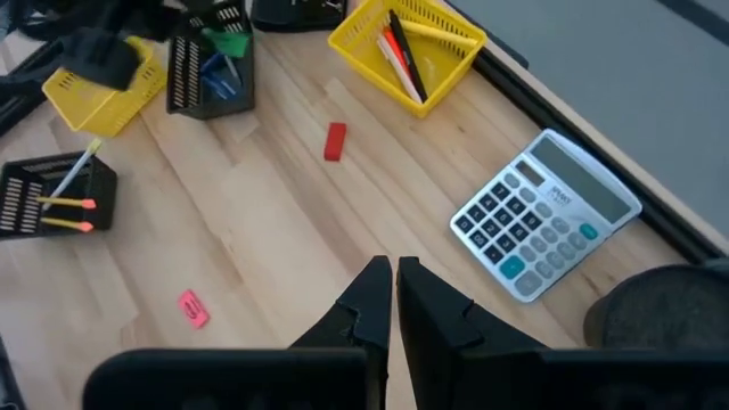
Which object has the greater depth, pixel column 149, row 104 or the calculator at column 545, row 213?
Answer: Pixel column 149, row 104
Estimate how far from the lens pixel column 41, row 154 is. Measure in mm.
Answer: 579 mm
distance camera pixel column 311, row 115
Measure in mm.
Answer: 490 mm
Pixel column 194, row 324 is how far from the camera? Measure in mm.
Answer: 449 mm
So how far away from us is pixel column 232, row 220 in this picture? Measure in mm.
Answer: 477 mm
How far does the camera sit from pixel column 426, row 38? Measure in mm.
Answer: 466 mm
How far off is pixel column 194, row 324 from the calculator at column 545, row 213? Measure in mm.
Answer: 421 mm
